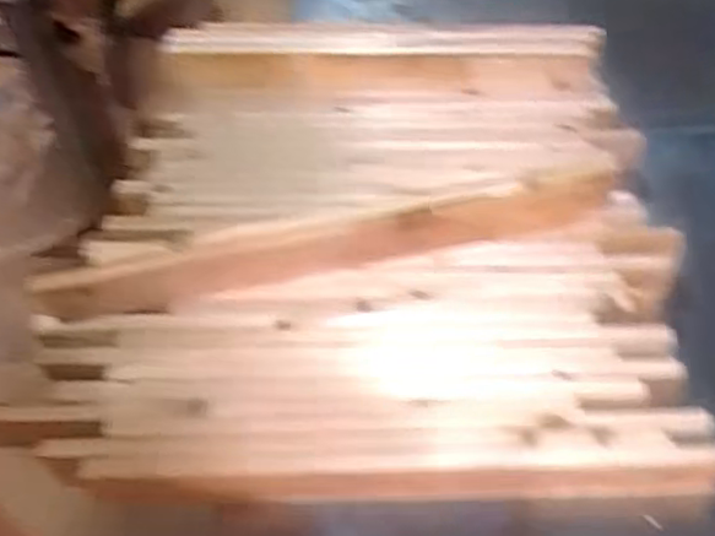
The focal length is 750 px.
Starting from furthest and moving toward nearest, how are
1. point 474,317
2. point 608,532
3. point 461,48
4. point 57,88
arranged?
point 57,88
point 461,48
point 474,317
point 608,532

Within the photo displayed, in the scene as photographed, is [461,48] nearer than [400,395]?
No

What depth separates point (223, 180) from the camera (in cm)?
86.0

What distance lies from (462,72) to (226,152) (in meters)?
0.299

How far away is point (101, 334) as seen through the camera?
723 millimetres

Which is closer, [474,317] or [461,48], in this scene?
[474,317]

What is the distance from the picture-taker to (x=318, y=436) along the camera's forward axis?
2.069 ft

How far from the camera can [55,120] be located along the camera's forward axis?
152.7 centimetres

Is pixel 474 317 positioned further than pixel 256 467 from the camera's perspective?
Yes

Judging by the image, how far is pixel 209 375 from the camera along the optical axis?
2.241 feet

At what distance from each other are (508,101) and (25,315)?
136.7 centimetres

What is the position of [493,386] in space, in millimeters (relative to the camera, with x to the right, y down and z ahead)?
(118, 102, 638)

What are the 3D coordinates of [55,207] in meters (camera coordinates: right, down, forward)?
(-0.550, -0.114, 1.556)

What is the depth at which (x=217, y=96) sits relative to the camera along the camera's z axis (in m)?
1.003

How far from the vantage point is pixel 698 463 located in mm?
573

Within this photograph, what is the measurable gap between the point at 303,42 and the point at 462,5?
40.2 cm

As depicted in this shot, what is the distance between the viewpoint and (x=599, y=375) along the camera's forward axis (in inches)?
25.05

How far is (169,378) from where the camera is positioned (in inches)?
27.02

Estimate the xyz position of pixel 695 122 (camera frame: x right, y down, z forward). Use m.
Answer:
(0.431, -0.188, 0.900)

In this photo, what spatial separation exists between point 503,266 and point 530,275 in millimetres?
28

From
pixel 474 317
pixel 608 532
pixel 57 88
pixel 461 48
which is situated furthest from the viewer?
pixel 57 88

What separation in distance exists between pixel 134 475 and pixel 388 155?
16.74 inches

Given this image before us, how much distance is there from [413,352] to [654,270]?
0.264 meters
